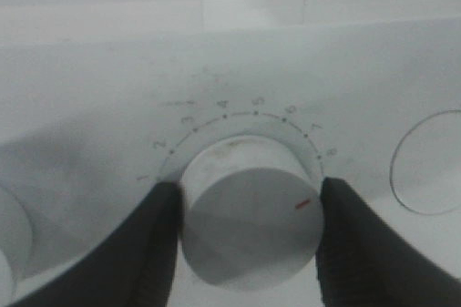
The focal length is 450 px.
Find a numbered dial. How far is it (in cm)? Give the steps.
Pixel: (245, 247)
Edges: (250, 135), (252, 290)
Span in the image = sqrt((252 - 250)^2 + (290 - 135)^2) = 155 px
Real span ≈ 3.9 cm
Distance from the camera = focal length * real span / span in the image = 450 * 3.9 / 155 = 11.3 cm
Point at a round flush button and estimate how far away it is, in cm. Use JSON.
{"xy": [440, 160], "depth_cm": 13.9}
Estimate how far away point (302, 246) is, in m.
0.113
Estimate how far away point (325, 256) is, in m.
0.106
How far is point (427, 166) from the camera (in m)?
0.139
